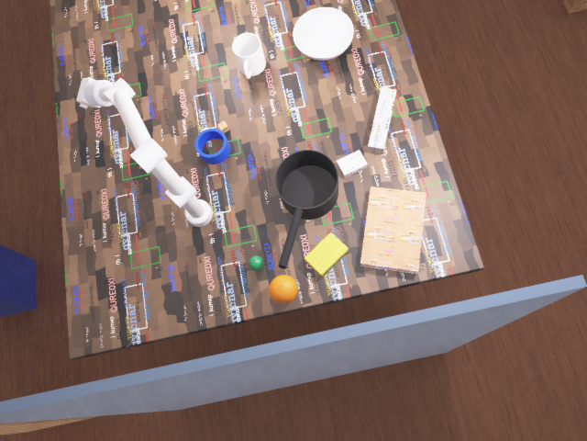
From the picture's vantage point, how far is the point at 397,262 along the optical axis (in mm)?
1365

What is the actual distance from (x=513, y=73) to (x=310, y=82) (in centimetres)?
143.4

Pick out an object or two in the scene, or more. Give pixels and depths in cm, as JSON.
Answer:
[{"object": "pot", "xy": [305, 189], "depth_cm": 148.3}, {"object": "box", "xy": [382, 120], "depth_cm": 148.8}, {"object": "bowl", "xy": [323, 33], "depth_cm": 164.1}]

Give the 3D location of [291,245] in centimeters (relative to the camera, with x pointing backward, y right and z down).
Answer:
(-132.3, -0.6, 6.3)

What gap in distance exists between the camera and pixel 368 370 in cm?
219.8

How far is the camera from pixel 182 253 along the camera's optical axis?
4.812ft

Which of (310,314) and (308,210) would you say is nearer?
(308,210)

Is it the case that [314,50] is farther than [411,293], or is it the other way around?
[411,293]

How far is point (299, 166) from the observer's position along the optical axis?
1.50 m

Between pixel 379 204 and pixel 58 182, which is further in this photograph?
pixel 58 182

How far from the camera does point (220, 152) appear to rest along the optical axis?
1.50 m

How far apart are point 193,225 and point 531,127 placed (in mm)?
1763

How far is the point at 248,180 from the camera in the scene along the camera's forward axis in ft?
4.97

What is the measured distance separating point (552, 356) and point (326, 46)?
1537 millimetres

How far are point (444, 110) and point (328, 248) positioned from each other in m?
1.44

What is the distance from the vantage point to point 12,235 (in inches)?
101.38

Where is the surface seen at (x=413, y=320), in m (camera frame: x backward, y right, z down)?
(-0.879, 0.200, 0.166)

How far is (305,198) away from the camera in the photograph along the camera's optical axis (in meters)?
1.47
